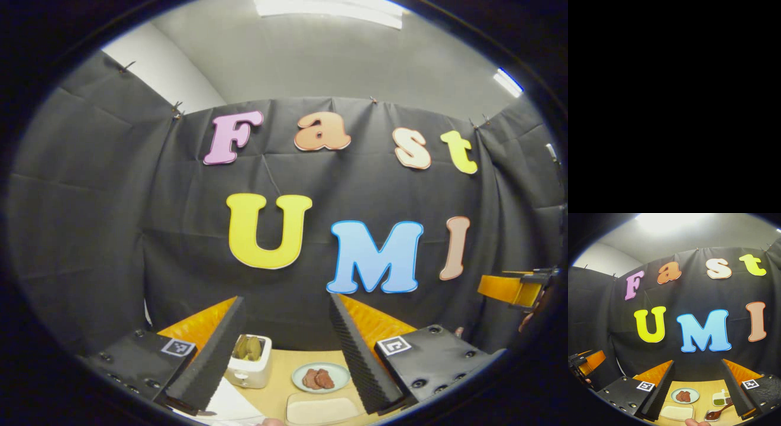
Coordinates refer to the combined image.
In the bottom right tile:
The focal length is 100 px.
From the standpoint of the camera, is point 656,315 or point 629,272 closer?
point 656,315

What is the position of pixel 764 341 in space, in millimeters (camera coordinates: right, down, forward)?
(619, 176, 426)

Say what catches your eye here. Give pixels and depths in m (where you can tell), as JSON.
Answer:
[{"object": "flat cream rectangular tray", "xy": [677, 411]}, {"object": "wooden table", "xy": [707, 390], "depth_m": 0.481}, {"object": "small white divided dish", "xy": [721, 398]}, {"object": "pale round plate", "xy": [684, 395]}]

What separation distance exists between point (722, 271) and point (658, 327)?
68.1 cm

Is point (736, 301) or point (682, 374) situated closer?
point (736, 301)

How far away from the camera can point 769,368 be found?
0.36 meters

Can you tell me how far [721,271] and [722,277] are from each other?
0.223 ft

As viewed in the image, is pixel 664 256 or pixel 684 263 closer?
pixel 684 263

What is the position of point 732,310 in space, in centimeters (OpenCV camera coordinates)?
(37.1, -7.4, 52.6)

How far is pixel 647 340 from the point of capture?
29.54 inches

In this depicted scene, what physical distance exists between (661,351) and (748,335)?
662mm

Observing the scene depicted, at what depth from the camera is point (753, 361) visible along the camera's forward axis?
0.46m

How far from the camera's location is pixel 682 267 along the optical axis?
0.68 meters

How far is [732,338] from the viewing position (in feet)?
1.72

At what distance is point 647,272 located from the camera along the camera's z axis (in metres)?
0.79

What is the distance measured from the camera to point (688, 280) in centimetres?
64.7

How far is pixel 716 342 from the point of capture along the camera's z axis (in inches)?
22.03

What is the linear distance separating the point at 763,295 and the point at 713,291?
386 mm
